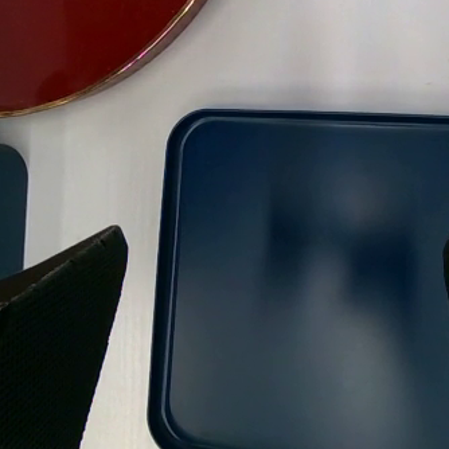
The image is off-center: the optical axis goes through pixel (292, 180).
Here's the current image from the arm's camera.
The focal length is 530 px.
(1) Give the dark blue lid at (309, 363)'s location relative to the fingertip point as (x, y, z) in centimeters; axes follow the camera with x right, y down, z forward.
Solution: (1.2, 7.6, 12.1)
